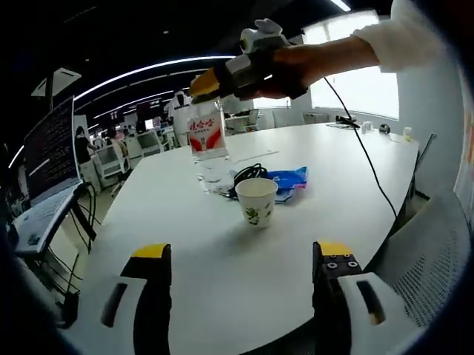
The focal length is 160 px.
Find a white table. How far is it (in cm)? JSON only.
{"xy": [222, 281], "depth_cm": 19.0}
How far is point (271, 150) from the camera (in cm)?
73.9
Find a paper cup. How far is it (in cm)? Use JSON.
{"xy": [256, 201], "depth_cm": 25.0}
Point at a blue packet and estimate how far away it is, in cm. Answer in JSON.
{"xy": [290, 180], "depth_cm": 38.6}
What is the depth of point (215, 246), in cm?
25.6
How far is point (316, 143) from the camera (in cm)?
78.5
